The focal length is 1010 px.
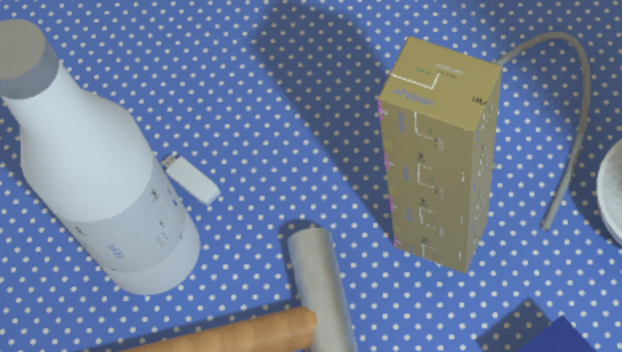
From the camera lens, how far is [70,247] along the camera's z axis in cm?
65.3

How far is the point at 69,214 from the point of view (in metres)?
0.523

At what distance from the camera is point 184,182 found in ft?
2.151

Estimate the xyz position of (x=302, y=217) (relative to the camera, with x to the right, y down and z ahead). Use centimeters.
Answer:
(-0.5, 2.6, 64.3)

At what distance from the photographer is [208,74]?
697 millimetres

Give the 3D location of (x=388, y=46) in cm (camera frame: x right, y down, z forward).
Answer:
(5.3, -8.9, 69.0)

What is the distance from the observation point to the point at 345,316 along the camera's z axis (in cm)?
59.0

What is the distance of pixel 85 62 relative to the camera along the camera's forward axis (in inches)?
28.06

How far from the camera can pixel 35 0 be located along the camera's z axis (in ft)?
2.430

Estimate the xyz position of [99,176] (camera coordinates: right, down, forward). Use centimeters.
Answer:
(-10.1, 0.0, 50.1)

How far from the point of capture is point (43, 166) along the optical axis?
494 mm

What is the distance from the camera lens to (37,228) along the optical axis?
662 millimetres
